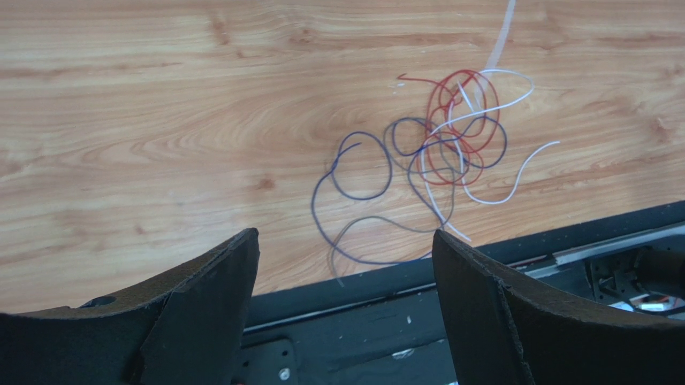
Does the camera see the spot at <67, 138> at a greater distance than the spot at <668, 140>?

nope

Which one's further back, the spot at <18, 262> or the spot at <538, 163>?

the spot at <538, 163>

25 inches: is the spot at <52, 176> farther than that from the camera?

nope

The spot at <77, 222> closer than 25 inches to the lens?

yep

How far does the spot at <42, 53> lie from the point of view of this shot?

12.7 inches

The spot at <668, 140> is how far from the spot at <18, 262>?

33.1 inches

